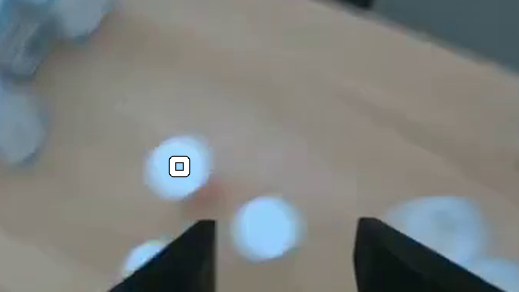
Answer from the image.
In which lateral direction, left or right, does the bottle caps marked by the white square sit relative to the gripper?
left
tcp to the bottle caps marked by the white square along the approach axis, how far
16.4 centimeters
